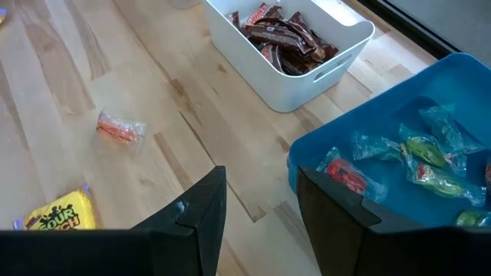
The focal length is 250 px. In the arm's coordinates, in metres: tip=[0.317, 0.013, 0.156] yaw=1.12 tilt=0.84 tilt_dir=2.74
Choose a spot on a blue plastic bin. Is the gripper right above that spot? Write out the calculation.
Blue plastic bin: at (454, 81)
Where the gripper would land: (262, 228)
Error right in the picture ≈ 0.240 m
Error up in the picture ≈ 0.167 m
Picture right, in the arm's axes = (cos(yaw), sin(yaw)) = (cos(1.12), sin(1.12)) = (0.436, 0.900)
Picture up, in the arm's axes = (-sin(yaw), cos(yaw)) = (-0.900, 0.436)
Move = error right × picture right + error up × picture up = 0.240 × (0.436, 0.900) + 0.167 × (-0.900, 0.436) = (-0.046, 0.289) m
Goal = tip + move = (0.317, 0.013) + (-0.046, 0.289) = (0.271, 0.302) m
Distance to move = √((-0.046)² + 0.289²) = 0.293 m
Lined up (within 0.02 m)? 0.293 ≥ 0.02, so no
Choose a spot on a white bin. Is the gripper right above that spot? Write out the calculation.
White bin: at (285, 90)
Where the gripper would land: (262, 228)
Error right in the picture ≈ 0.027 m
Error up in the picture ≈ 0.137 m
Picture right, in the arm's axes = (cos(yaw), sin(yaw)) = (cos(1.12), sin(1.12)) = (0.436, 0.900)
Picture up, in the arm's axes = (-sin(yaw), cos(yaw)) = (-0.900, 0.436)
Move = error right × picture right + error up × picture up = 0.027 × (0.436, 0.900) + 0.137 × (-0.900, 0.436) = (-0.112, 0.084) m
Goal = tip + move = (0.317, 0.013) + (-0.112, 0.084) = (0.205, 0.097) m
Distance to move = √((-0.112)² + 0.084²) = 0.140 m
Lined up (within 0.02 m)? 0.140 ≥ 0.02, so no
